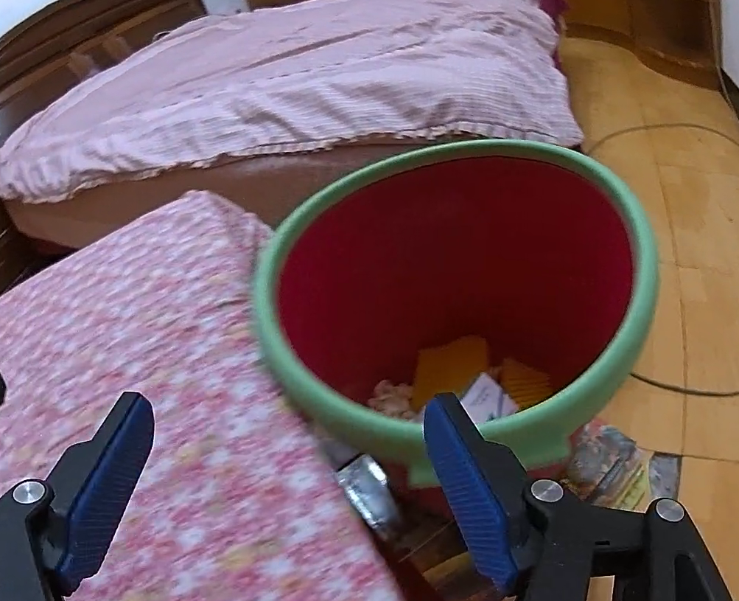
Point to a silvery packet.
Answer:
[366, 487]

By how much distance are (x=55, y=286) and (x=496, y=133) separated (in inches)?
23.14

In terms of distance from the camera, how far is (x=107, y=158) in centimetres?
99.0

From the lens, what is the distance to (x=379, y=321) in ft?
1.354

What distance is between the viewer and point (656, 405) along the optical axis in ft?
2.387

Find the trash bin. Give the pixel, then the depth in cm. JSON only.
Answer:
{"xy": [458, 291], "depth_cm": 42.3}

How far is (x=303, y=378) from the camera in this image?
22.4cm

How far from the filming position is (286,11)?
6.235 feet

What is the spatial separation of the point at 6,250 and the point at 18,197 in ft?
1.044

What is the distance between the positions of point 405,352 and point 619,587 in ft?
1.285

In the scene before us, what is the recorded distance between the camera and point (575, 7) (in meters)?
2.080

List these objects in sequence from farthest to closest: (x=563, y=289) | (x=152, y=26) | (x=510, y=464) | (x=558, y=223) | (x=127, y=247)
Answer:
(x=152, y=26)
(x=127, y=247)
(x=563, y=289)
(x=558, y=223)
(x=510, y=464)

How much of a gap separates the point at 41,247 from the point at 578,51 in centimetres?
280.6

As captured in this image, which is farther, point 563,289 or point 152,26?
point 152,26

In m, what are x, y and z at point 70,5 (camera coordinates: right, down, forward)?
(-1.519, -1.579, 1.648)

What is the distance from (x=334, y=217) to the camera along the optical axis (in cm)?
33.7

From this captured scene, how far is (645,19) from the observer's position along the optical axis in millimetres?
1694

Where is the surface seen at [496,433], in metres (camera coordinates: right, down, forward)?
(0.056, 0.057, 0.187)

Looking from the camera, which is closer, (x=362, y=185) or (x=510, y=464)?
(x=510, y=464)
